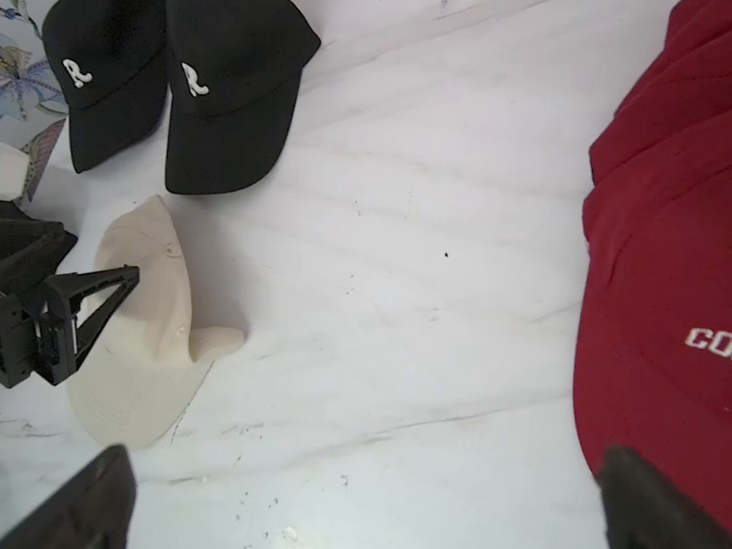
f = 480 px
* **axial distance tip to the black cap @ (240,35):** 39.5 cm.
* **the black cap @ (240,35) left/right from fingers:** 11.8 cm left.
